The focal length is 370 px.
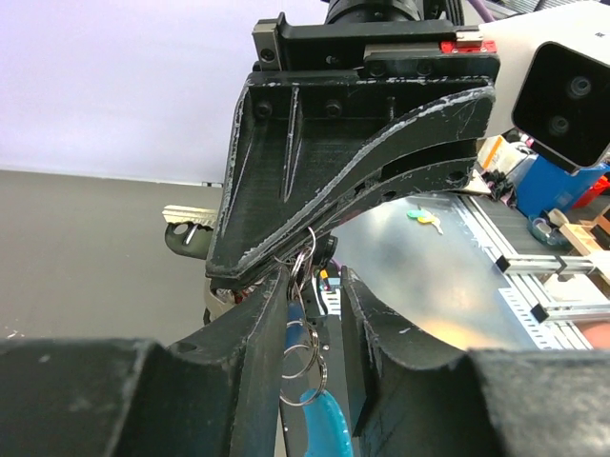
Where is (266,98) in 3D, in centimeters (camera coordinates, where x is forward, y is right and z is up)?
(15.6, -1.8, 5.5)

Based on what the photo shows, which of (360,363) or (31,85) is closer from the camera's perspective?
(360,363)

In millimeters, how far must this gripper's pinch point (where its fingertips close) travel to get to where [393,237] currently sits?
647

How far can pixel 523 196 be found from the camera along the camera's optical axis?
2.728 metres

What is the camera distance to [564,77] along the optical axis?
0.144 metres

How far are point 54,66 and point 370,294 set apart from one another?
0.698 meters

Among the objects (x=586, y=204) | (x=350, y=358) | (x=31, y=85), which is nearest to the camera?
(x=350, y=358)

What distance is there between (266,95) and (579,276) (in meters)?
0.947

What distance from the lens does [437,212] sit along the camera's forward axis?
0.886m

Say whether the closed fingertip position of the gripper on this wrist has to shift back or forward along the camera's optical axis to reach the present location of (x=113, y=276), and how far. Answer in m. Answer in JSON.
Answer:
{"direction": "forward", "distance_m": 0.389}

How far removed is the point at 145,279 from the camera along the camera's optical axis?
548 mm

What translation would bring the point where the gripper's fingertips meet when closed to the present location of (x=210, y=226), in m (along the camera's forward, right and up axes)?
(-0.002, -0.040, 0.020)

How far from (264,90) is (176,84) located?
57.3 centimetres

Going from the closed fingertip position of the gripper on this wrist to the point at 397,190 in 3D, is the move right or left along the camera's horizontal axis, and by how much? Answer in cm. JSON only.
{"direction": "right", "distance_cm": 3.8}

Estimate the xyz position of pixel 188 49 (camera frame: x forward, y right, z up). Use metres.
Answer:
(0.614, -0.202, 0.300)

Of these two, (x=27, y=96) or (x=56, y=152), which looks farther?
(x=56, y=152)

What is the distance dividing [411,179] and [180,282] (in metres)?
0.477

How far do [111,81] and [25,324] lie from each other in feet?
1.321

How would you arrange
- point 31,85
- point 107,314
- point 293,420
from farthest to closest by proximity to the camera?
point 31,85 > point 107,314 > point 293,420

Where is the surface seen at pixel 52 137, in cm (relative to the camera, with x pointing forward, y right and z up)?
(66.2, -46.2, 16.5)

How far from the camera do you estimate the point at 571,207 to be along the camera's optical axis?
276.1 centimetres

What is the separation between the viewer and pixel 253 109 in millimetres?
160

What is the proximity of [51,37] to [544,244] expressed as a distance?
275.8 cm

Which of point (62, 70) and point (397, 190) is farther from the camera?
point (62, 70)

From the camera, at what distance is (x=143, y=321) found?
1.635 feet

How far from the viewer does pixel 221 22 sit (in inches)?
23.60

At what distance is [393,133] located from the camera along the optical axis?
13.7 centimetres
